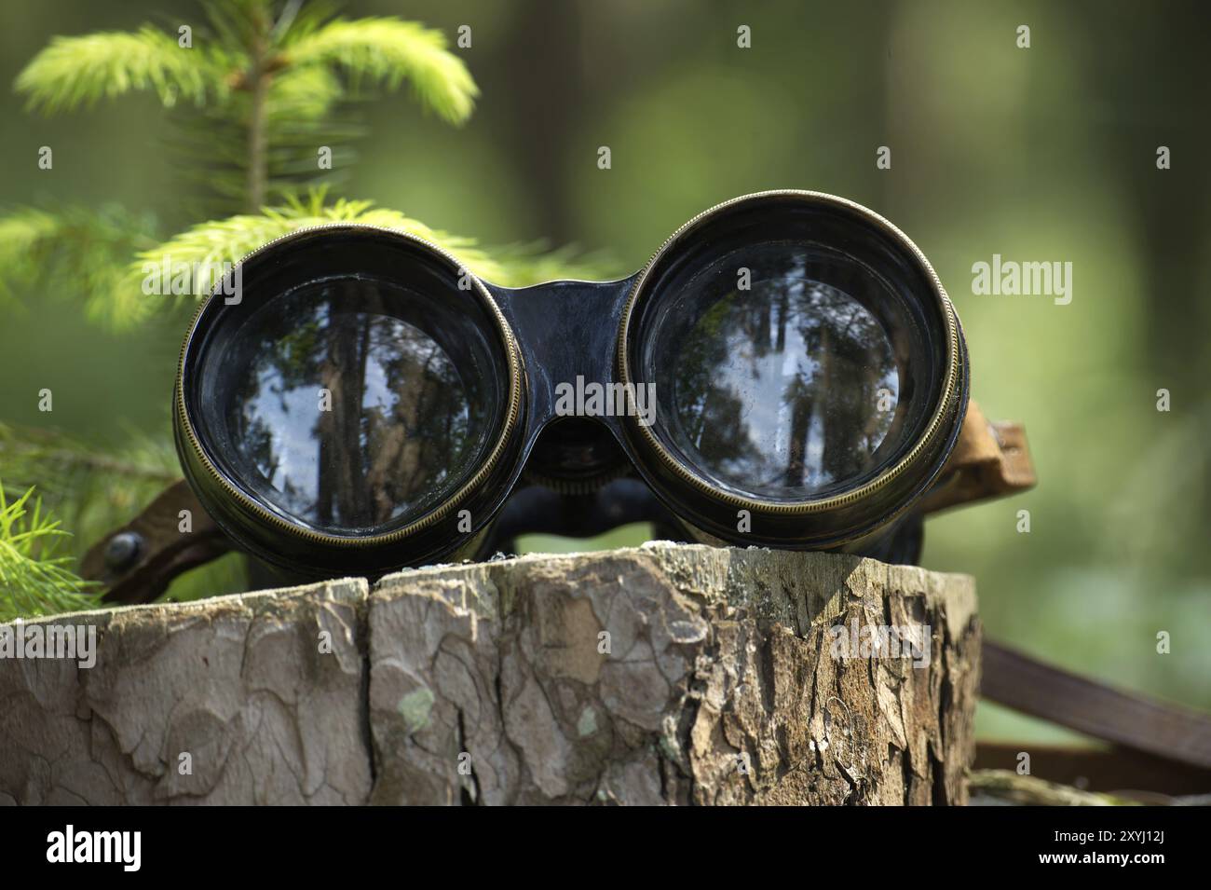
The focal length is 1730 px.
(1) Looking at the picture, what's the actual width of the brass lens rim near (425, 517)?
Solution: approximately 5.1 cm
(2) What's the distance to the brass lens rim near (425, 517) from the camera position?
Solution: approximately 25.8 cm
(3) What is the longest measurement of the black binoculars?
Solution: approximately 12.2 cm
